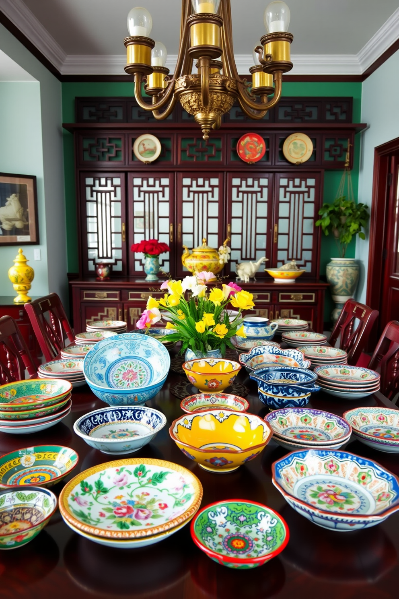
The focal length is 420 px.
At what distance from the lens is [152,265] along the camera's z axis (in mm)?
3920

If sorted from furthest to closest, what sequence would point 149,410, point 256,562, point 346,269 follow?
point 346,269 > point 149,410 > point 256,562

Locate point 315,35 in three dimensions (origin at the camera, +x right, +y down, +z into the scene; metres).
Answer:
(0.97, -2.19, 3.52)

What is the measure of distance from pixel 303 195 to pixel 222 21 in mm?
2955

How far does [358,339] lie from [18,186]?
2.92 metres

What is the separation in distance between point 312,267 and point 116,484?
3.60 meters

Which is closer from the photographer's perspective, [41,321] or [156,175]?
[41,321]

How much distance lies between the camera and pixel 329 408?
131cm

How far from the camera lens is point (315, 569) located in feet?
2.21

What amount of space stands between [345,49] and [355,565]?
422 cm

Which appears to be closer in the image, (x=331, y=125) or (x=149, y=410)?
(x=149, y=410)

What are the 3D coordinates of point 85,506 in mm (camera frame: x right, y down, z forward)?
(-207, 377, 772)

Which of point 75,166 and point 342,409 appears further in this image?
point 75,166

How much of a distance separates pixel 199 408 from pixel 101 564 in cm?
54

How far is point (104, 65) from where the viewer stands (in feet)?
13.2

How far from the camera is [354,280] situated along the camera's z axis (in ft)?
13.1

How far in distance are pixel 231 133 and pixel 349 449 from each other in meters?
3.45

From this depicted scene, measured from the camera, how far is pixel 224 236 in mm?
4133

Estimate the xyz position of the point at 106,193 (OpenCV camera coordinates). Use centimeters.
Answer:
(-91, -104, 412)

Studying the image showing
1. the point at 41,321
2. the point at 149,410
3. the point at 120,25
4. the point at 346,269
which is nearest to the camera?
the point at 149,410

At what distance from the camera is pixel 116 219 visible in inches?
165

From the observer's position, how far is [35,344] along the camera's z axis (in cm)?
323

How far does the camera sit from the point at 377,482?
2.76ft
